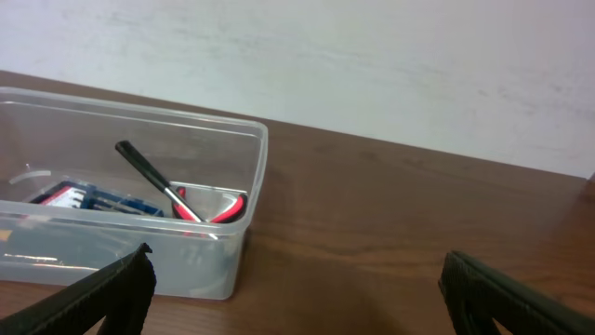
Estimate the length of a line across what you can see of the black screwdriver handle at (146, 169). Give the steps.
Physical size ≈ 7.1 cm
Edge pixels: (119, 142), (165, 188)
Size in the image = sqrt((165 - 119)^2 + (188 - 142)^2) = 65 px
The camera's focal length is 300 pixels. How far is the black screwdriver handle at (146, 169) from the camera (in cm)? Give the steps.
Distance = focal length * physical size / size in the image = 300 * 7.1 / 65 = 32.8 cm
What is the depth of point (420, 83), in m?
0.530
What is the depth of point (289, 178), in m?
0.449
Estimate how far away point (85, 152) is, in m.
0.358
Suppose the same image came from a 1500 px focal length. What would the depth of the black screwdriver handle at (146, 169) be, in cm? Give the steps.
Distance = focal length * physical size / size in the image = 1500 * 7.1 / 65 = 163.8 cm
